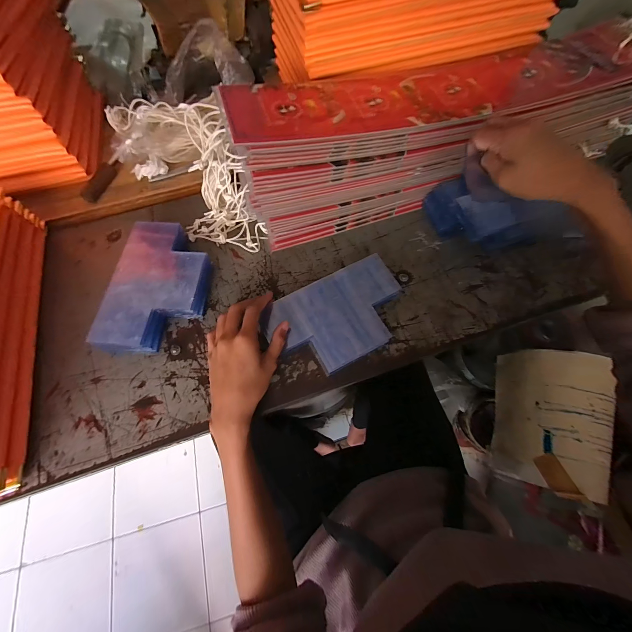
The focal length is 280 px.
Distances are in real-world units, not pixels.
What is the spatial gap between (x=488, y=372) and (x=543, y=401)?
24.3cm

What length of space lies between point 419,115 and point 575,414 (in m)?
0.717

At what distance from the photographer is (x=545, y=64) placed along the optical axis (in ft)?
1.213

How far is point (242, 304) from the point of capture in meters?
0.324

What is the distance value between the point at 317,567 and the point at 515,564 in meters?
0.232

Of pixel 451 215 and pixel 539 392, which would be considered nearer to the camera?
pixel 451 215

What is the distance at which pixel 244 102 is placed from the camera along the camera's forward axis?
0.306 meters

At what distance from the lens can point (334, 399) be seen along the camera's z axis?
848 mm

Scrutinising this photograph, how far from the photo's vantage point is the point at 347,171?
1.115ft

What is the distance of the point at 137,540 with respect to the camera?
985 mm

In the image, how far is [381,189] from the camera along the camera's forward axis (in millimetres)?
372

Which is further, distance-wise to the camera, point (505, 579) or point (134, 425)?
point (134, 425)

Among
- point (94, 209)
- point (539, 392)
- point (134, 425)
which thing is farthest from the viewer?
point (539, 392)

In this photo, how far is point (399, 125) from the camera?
1.054ft

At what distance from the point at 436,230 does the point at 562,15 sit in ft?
3.613

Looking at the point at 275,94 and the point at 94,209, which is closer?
the point at 275,94

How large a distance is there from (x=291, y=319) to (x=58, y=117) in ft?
1.419

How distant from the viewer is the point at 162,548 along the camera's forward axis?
0.983 meters

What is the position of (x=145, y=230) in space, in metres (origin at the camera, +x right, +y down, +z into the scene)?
(-0.229, -0.115, 0.378)

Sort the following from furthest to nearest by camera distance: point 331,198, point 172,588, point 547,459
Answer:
1. point 172,588
2. point 547,459
3. point 331,198

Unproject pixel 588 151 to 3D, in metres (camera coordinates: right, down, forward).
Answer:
(0.413, -0.249, 0.427)

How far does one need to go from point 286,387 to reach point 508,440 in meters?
0.707

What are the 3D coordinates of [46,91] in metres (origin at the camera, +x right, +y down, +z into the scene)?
(-0.359, -0.299, 0.376)
